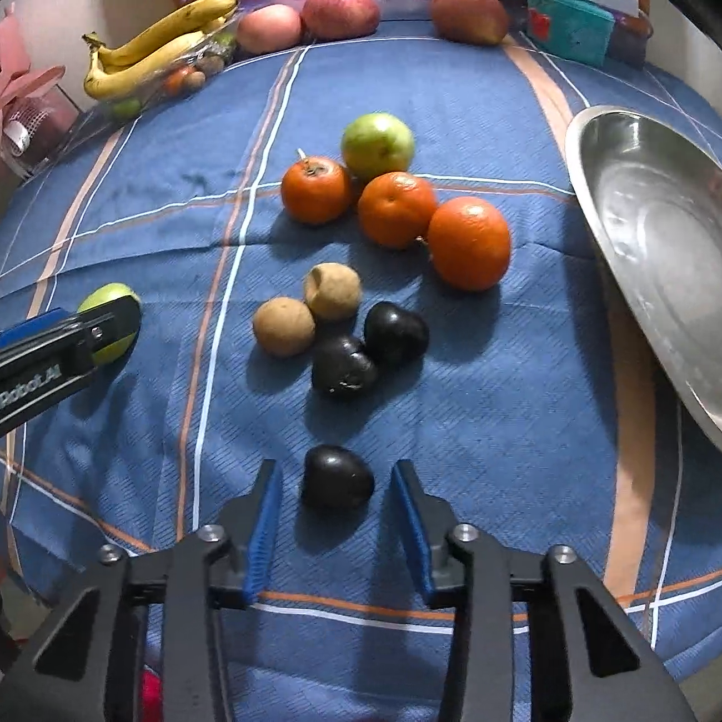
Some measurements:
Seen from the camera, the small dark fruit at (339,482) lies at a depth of 0.117 m.
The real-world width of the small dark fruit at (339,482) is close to 0.026 m.
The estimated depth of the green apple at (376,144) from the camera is 0.126 m.
